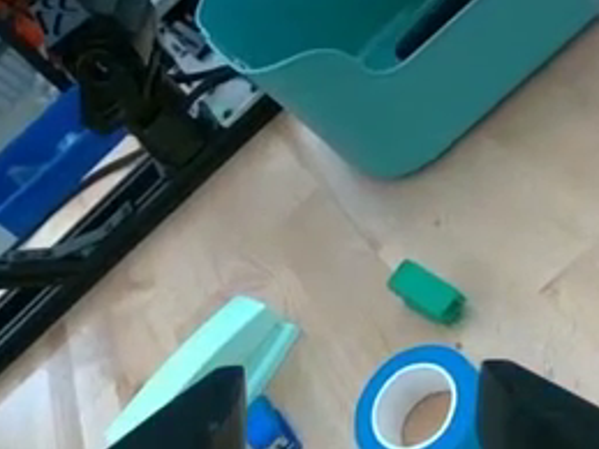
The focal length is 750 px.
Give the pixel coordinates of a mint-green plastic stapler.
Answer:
(200, 369)

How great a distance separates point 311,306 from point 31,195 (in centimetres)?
194.3

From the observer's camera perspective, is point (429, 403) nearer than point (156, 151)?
Yes

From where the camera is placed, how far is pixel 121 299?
0.587 m

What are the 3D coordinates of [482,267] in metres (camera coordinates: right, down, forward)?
(0.094, 0.022, 0.387)

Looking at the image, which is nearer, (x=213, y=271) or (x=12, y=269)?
(x=213, y=271)

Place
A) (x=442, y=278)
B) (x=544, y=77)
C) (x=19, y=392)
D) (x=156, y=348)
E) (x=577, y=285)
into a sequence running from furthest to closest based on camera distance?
(x=19, y=392)
(x=156, y=348)
(x=544, y=77)
(x=442, y=278)
(x=577, y=285)

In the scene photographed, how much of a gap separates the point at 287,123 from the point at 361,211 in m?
0.148

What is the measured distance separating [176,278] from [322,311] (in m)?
0.158

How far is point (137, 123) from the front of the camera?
1.920ft

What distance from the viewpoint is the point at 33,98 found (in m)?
2.871

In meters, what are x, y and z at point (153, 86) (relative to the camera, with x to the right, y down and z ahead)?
(-0.111, -0.104, 0.577)

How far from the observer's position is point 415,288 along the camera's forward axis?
0.378 meters

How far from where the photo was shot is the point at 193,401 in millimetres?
90

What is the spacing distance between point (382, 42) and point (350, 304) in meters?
0.231

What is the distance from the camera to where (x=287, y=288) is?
1.550ft

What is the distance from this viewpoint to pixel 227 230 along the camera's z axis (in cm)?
55.5

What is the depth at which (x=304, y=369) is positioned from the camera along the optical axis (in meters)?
0.420
